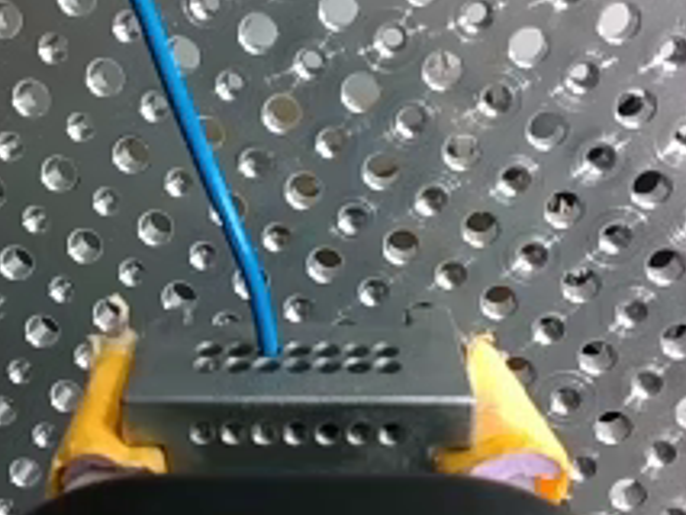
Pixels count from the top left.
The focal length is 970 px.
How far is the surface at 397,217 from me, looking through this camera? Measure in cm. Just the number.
24.2

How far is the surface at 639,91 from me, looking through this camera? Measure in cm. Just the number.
23.0

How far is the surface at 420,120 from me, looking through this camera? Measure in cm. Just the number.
23.6

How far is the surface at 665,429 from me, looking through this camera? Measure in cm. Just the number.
25.6

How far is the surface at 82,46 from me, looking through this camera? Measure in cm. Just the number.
23.3

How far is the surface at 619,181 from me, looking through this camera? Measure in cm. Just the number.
23.7

